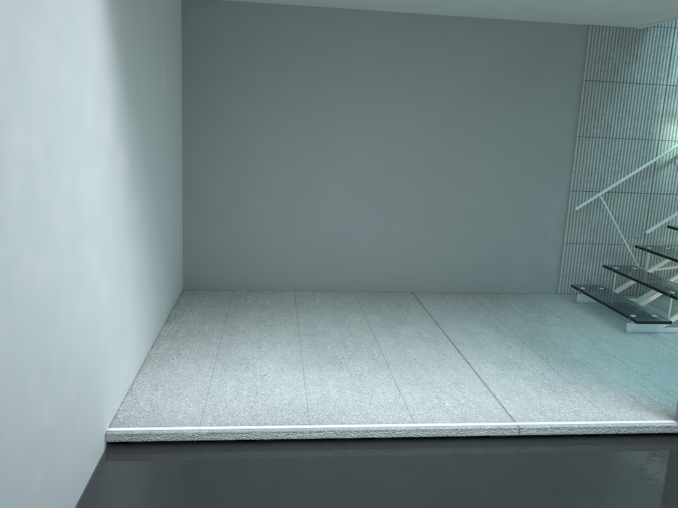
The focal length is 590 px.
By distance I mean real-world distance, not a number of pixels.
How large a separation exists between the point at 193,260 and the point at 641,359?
2947 mm

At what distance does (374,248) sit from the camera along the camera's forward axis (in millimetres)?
4346

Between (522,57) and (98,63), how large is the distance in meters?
3.08

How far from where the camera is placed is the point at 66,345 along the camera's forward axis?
1837 millimetres

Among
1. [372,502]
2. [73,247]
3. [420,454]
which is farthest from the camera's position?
[420,454]

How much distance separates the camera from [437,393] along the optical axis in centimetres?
278

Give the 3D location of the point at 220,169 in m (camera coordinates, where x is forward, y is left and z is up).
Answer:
(4.12, 0.83, 0.45)

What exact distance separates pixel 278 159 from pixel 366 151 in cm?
63

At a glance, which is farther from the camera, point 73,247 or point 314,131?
point 314,131

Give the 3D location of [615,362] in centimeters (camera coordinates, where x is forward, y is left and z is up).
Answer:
(324, -153, -71)

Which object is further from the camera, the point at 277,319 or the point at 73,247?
the point at 277,319

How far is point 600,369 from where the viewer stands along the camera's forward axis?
314 centimetres

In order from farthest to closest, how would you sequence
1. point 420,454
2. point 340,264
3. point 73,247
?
point 340,264
point 420,454
point 73,247

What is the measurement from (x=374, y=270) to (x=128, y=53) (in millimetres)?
2432

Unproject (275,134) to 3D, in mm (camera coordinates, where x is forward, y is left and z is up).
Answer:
(4113, 443, 695)

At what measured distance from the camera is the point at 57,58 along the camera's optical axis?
171cm

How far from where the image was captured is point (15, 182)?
1.44 m

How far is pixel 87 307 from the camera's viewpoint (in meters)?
2.04

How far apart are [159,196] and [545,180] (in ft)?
9.12

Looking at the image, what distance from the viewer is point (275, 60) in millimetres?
4017

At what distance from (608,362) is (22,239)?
297 centimetres

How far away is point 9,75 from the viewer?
1.40 meters
